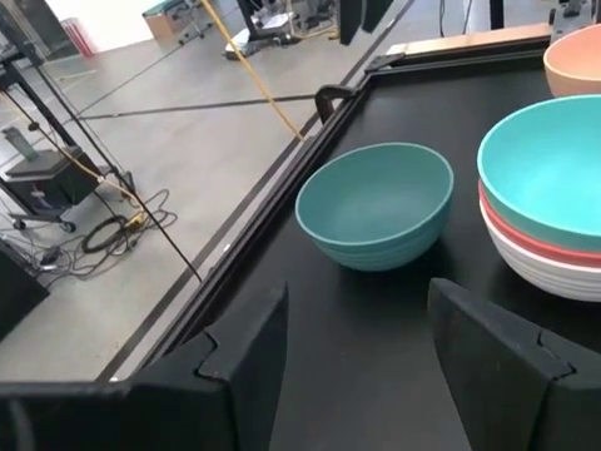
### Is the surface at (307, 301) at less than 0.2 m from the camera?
no

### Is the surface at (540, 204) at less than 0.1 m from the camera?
no

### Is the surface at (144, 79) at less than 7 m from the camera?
yes

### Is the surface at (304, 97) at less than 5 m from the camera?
yes

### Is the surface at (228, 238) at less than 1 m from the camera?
no

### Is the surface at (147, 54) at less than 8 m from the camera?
yes

